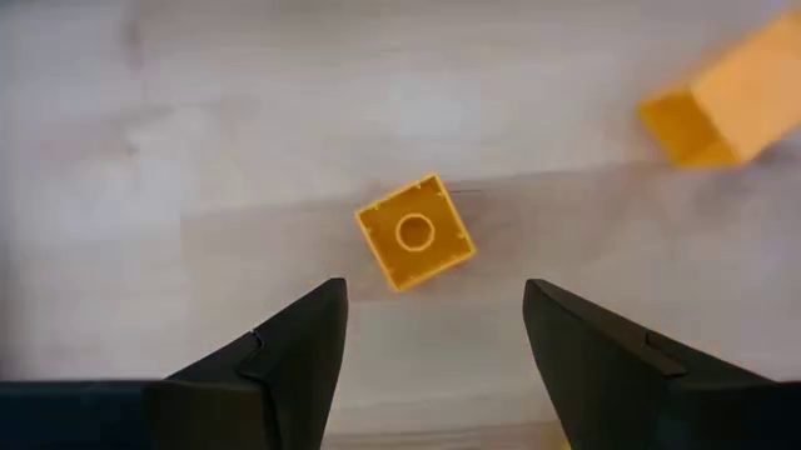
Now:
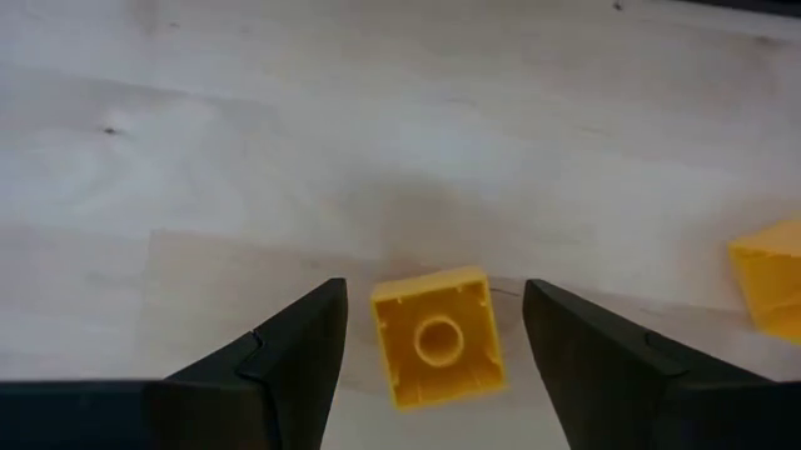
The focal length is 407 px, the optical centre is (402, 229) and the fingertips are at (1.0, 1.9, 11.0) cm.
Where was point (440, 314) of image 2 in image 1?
[410, 211]
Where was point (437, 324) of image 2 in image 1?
[410, 219]
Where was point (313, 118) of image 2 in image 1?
[280, 96]
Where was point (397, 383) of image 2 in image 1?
[391, 271]
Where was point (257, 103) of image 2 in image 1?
[235, 96]
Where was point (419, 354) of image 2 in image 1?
[403, 245]
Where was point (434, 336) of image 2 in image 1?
[411, 229]
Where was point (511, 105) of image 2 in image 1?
[430, 44]
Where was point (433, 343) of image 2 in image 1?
[411, 234]
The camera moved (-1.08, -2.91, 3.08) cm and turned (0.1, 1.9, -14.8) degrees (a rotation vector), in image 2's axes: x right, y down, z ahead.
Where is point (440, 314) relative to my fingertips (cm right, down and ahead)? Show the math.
In image 1: (410, 211)
Lens distortion: small
With the camera's turn undone = (410, 211) rotated by (-0.1, -1.9, 14.8) degrees = (401, 213)
Parallax in y = 213 − 314 = -101 px
Pixels from centre = 213 − 229 = -16 px
Depth = (focal length × move down − pixels from centre × move ahead) ÷ parallax = (407 × (-2.91) − (-16) × 3.08) ÷ (-101) = (-1184.37 − (-49.28)) ÷ (-101) = -1135.09 ÷ (-101) = 11.2 cm
Right of the camera = (x − centre x) × depth ÷ focal length = (440 − 402) × 11.2 ÷ 407 = 1.0 cm
Down from the camera = (y − centre y) × depth ÷ focal length = (314 − 229) × 11.2 ÷ 407 = 2.3 cm
Offset = (right, down, depth) − fingertips = (1.0, 2.3, 11.2) − (1.0, 1.9, 11.0) = (0.0, 0.4, 0.2) cm
Between the fingers? yes
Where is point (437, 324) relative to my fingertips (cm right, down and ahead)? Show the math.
In image 1: (410, 219)
Lens distortion: small
With the camera's turn undone = (410, 219) rotated by (-0.1, -1.9, 14.8) degrees = (399, 220)
Parallax in y = 220 − 324 = -104 px
Pixels from centre = 220 − 229 = -9 px
Depth = (focal length × move down − pixels from centre × move ahead) ÷ parallax = (407 × (-2.91) − (-9) × 3.08) ÷ (-104) = (-1184.37 − (-27.72)) ÷ (-104) = -1156.65 ÷ (-104) = 11.1 cm
Right of the camera = (x − centre x) × depth ÷ focal length = (437 − 402) × 11.1 ÷ 407 = 1.0 cm
Down from the camera = (y − centre y) × depth ÷ focal length = (324 − 229) × 11.1 ÷ 407 = 2.6 cm
Offset = (right, down, depth) − fingertips = (1.0, 2.6, 11.1) − (1.0, 1.9, 11.0) = (0.0, 0.7, 0.1) cm
Between the fingers? yes
